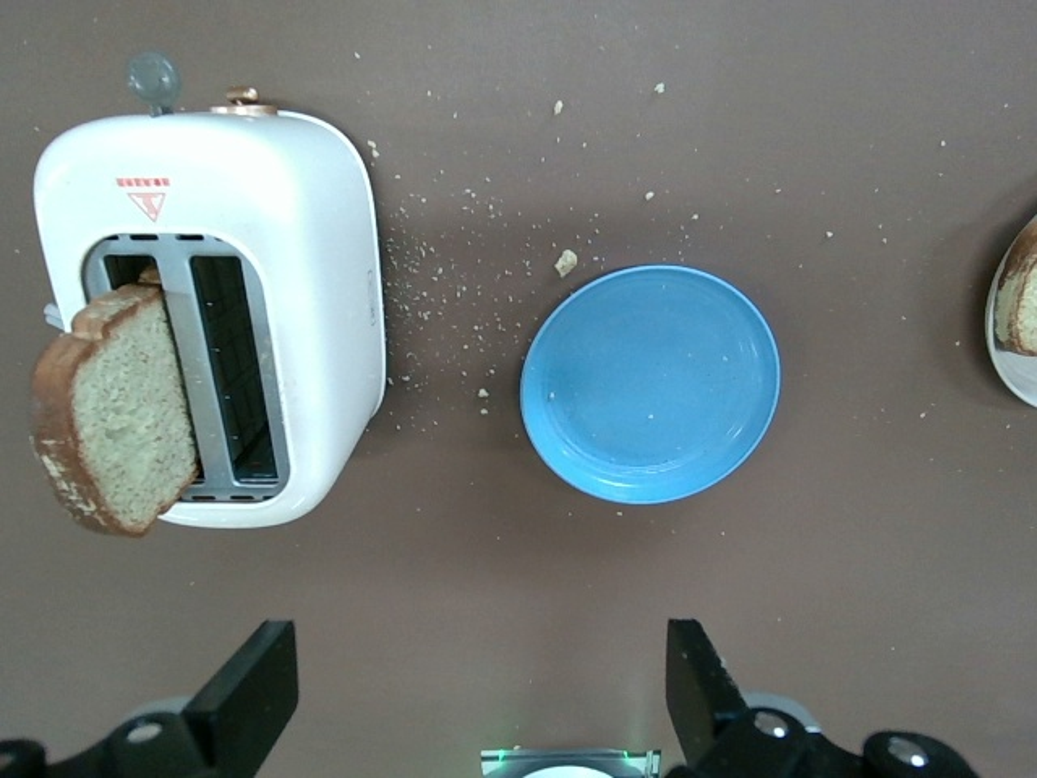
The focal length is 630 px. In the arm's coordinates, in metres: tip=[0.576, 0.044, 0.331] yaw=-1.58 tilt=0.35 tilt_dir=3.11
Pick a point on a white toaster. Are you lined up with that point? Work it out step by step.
White toaster: pixel (243, 198)
Spot straight below the gripper: (510, 287)
Offset right in the image ≈ -0.118 m
Offset up in the image ≈ 0.088 m
Image right, in the arm's axes = (cos(yaw), sin(yaw)) = (cos(-1.58), sin(-1.58)) = (-0.009, -1.000)
Image up, in the arm's axes = (-sin(yaw), cos(yaw)) = (1.000, -0.009)
Move = offset right × image right + offset up × image up = -0.118 × (-0.009, -1.000) + 0.088 × (1.000, -0.009) = (0.089, 0.117) m
New position = tip + move = (0.576, 0.044) + (0.089, 0.117) = (0.665, 0.161) m
Distance to move = √(0.089² + 0.117²) = 0.147 m
Lined up (within 0.02 m)? 0.147 ≥ 0.02, so no
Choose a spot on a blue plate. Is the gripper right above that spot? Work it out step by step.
Blue plate: pixel (653, 371)
Spot straight below the gripper: (510, 287)
Offset right in the image ≈ 0.110 m
Offset up in the image ≈ -0.068 m
Image right, in the arm's axes = (cos(yaw), sin(yaw)) = (cos(-1.58), sin(-1.58)) = (-0.009, -1.000)
Image up, in the arm's axes = (-sin(yaw), cos(yaw)) = (1.000, -0.009)
Move = offset right × image right + offset up × image up = 0.110 × (-0.009, -1.000) + (-0.068) × (1.000, -0.009) = (-0.069, -0.109) m
New position = tip + move = (0.576, 0.044) + (-0.069, -0.109) = (0.507, -0.065) m
Distance to move = √((-0.069)² + (-0.109)²) = 0.129 m
Lined up (within 0.02 m)? 0.129 ≥ 0.02, so no
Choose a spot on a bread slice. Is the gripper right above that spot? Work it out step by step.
Bread slice: pixel (114, 436)
Spot straight below the gripper: (510, 287)
Offset right in the image ≈ -0.175 m
Offset up in the image ≈ -0.007 m
Image right, in the arm's axes = (cos(yaw), sin(yaw)) = (cos(-1.58), sin(-1.58)) = (-0.009, -1.000)
Image up, in the arm's axes = (-sin(yaw), cos(yaw)) = (1.000, -0.009)
Move = offset right × image right + offset up × image up = -0.175 × (-0.009, -1.000) + (-0.007) × (1.000, -0.009) = (-0.005, 0.175) m
New position = tip + move = (0.576, 0.044) + (-0.005, 0.175) = (0.571, 0.219) m
Distance to move = √((-0.005)² + 0.175²) = 0.175 m
Lined up (within 0.02 m)? 0.175 ≥ 0.02, so no
